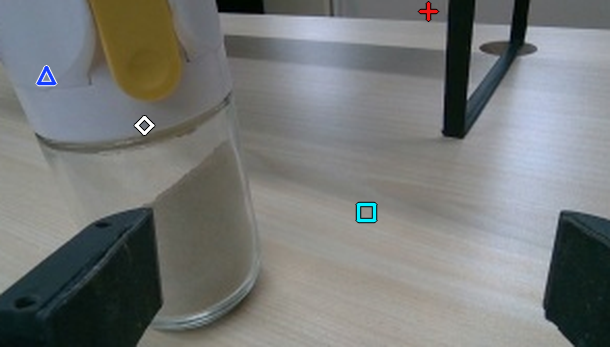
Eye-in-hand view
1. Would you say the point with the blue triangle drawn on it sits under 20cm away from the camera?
yes
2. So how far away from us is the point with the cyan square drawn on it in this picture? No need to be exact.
Approximately 23cm.
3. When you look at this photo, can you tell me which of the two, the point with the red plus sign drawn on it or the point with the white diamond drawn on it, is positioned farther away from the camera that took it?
Probably the point with the red plus sign drawn on it.
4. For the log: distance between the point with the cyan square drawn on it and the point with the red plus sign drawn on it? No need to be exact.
approx 140cm
